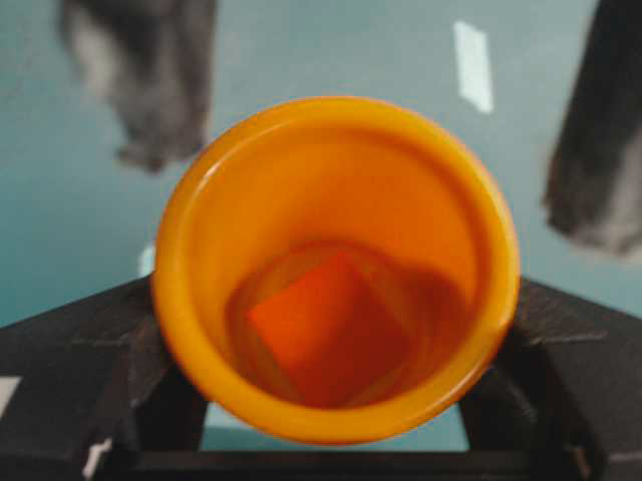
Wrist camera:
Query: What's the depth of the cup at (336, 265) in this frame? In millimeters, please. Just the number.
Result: 131
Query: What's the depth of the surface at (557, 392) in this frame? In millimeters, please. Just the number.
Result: 85
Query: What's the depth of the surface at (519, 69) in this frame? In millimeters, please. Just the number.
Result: 255
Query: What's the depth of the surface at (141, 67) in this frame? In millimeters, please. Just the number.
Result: 245
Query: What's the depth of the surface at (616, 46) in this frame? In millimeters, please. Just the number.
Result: 262
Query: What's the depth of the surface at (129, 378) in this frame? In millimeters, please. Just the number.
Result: 92
